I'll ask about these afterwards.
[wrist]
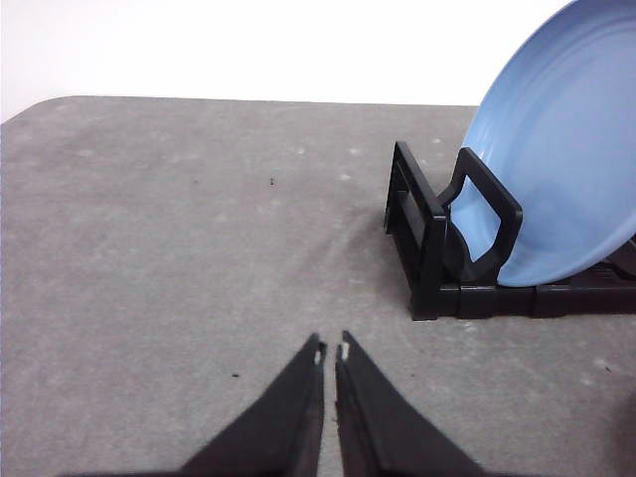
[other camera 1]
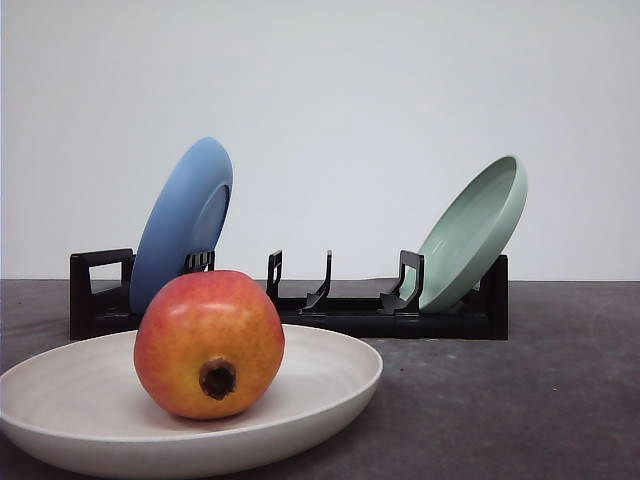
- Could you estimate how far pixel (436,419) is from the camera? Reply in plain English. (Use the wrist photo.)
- About 9.3 in.
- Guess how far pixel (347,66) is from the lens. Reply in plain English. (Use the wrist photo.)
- I'd estimate 27.0 in.
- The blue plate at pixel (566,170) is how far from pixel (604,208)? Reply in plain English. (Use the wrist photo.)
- roughly 1.9 in
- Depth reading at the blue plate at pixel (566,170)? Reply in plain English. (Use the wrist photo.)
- Close to 11.9 in.
